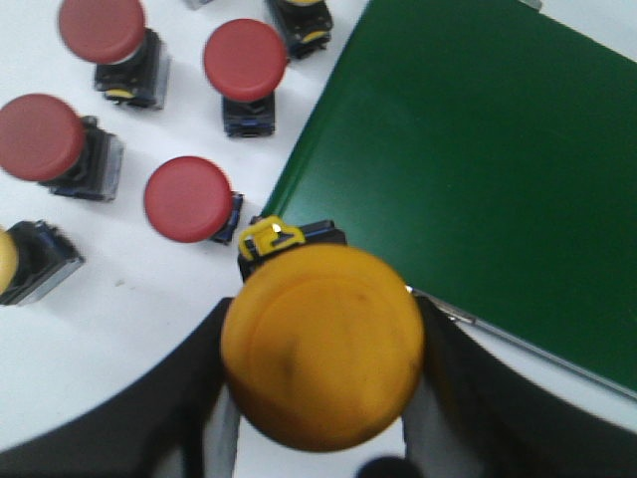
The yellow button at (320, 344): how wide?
4.0 cm
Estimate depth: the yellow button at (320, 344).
9.1 cm
